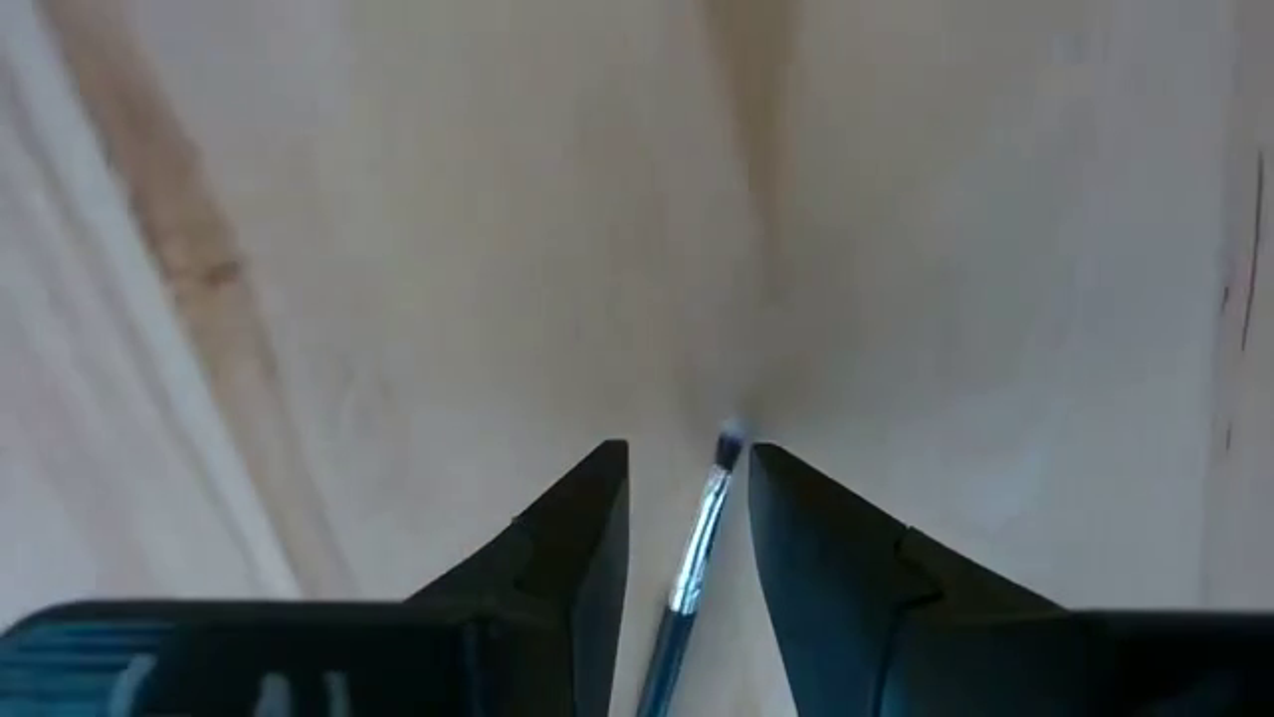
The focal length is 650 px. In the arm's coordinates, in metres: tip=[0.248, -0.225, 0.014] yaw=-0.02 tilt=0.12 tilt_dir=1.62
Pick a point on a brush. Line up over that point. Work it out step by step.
Brush: at (731, 439)
Where the gripper would land: (694, 441)
Offset right in the image ~ 0.007 m
Offset up in the image ~ 0.000 m
Image right, in the arm's axes = (cos(yaw), sin(yaw)) = (cos(-0.02), sin(-0.02)) = (1.000, -0.020)
Image up, in the arm's axes = (-sin(yaw), cos(yaw)) = (0.020, 1.000)
Move = offset right * image right + offset up * image up = 0.007 * (1.000, -0.020) + 0.000 * (0.020, 1.000) = (0.007, 0.000) m
Goal = tip + move = (0.248, -0.225) + (0.007, 0.000) = (0.255, -0.225) m
Length of the move = sqrt(0.007**2 + 0.000**2) = 0.007 m
Lined up already (within 0.02 m)? 0.007 < 0.02, so yes
